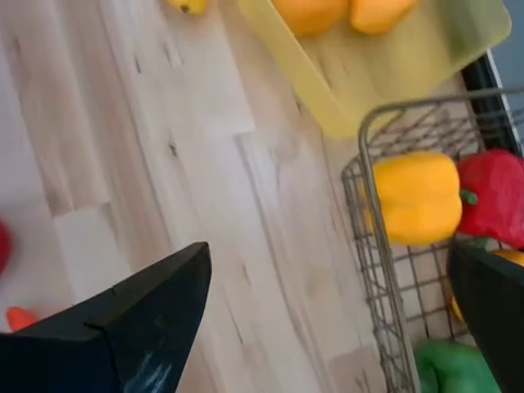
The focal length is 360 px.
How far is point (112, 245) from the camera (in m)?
0.281
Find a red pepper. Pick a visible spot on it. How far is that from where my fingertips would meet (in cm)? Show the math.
Where the fingertips would meet: pixel (332, 259), depth ≈ 10.9 cm
Red pepper: pixel (504, 217), depth ≈ 28.4 cm
Forward = object depth - fingertip depth = 28.4 - 10.9 = 17.5 cm
Right of the fingertips ≈ 15.6 cm
Down from the fingertips ≈ -0.4 cm
Distance = √(forward² + right² + down²) = √(17.5² + 15.6² + (-0.4)²) = 23.4 cm
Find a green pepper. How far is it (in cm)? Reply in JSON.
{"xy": [451, 364], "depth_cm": 27.3}
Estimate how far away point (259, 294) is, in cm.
30.2
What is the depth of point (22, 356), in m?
0.042
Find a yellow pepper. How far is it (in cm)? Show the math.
Position in the image: (417, 180)
Opposite edges: (411, 153), (431, 243)
Apparent size = √((431 - 411)² + (243 - 153)²) = 92 px
Actual size ≈ 7.2 cm
Depth = focal length × actual size / apparent size = 360 × 7.2 / 92 = 28.2 cm
